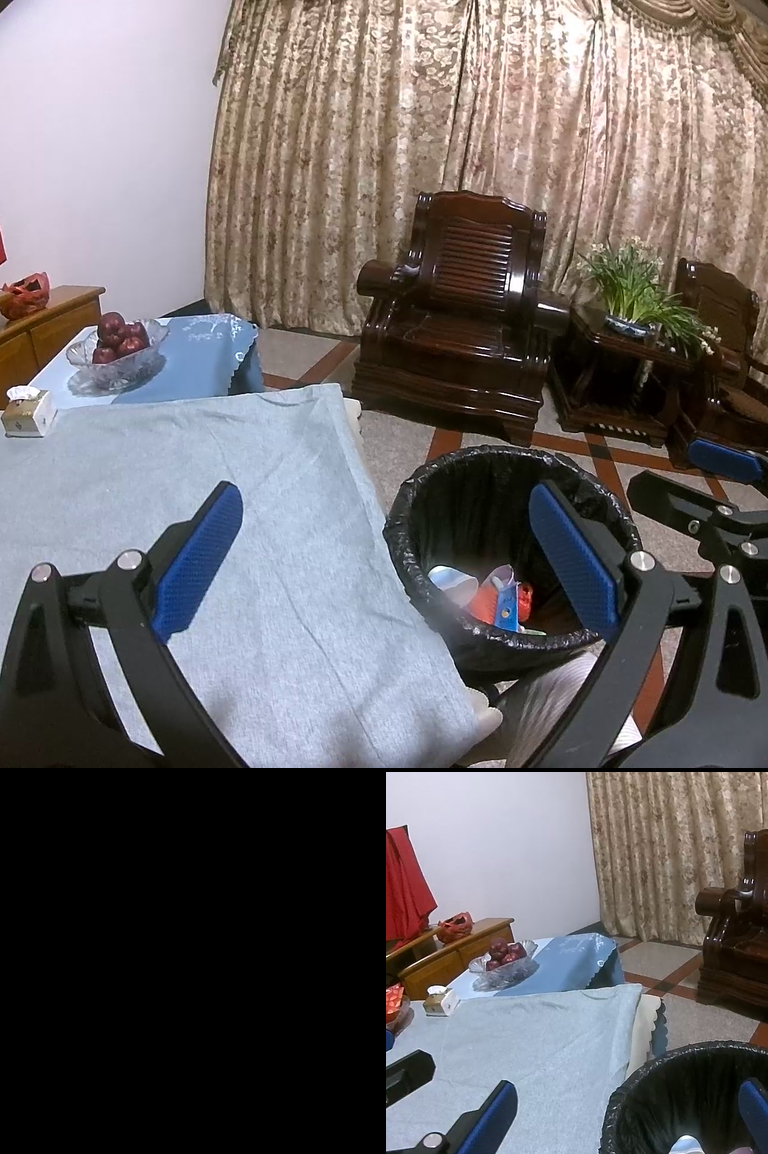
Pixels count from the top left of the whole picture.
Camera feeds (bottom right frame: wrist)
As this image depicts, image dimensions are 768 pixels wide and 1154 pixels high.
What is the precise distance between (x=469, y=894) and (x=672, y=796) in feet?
5.751

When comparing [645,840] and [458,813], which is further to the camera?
[645,840]

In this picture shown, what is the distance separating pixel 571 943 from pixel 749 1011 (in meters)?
0.988

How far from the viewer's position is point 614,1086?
0.398 meters

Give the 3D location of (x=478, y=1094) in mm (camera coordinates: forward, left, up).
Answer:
(471, 203, -244)

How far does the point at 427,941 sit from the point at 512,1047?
1447 millimetres

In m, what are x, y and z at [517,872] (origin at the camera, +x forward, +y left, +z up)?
(2.211, 0.518, 0.767)

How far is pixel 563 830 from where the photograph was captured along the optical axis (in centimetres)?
242.5

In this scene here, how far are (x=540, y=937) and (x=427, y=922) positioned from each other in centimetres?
112.1

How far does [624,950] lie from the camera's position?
2.420 m

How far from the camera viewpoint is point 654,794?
1.969m

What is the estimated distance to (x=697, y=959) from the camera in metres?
1.976

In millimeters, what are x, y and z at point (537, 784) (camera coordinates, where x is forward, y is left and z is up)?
(2136, 428, 1631)

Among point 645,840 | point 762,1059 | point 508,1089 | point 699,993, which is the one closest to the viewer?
point 508,1089

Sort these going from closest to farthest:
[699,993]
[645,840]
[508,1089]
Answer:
[508,1089]
[699,993]
[645,840]

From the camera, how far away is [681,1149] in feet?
1.285

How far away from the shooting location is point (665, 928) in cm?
239.6

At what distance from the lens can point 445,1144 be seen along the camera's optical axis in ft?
0.218

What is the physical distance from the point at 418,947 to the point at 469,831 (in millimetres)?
985

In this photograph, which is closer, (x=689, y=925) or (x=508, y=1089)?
(x=508, y=1089)

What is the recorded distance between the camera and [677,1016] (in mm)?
1370

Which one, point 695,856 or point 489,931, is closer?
point 489,931

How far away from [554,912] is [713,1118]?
229.1 centimetres
